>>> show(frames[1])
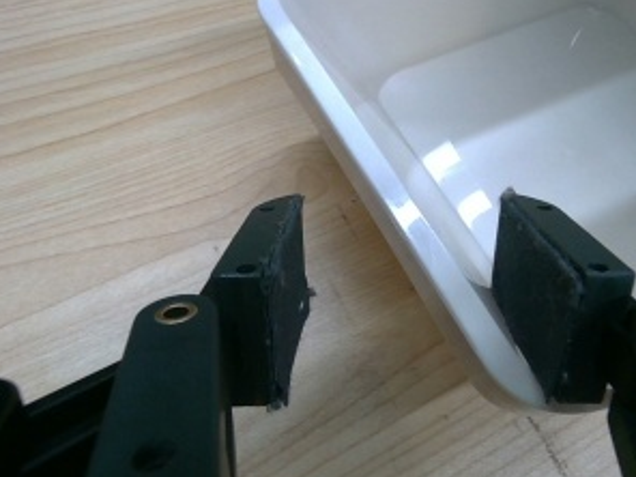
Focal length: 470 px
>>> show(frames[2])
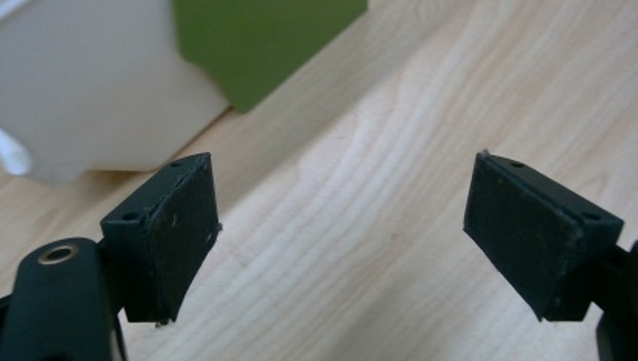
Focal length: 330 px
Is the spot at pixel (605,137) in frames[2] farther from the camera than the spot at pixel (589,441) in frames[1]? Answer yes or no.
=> Yes
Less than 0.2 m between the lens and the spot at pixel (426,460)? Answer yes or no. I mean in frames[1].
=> Yes
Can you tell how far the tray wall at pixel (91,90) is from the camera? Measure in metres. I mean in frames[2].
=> 0.155 m
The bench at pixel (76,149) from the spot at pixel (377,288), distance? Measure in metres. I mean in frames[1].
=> 0.122 m
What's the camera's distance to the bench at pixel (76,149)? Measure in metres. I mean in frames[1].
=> 0.182 m
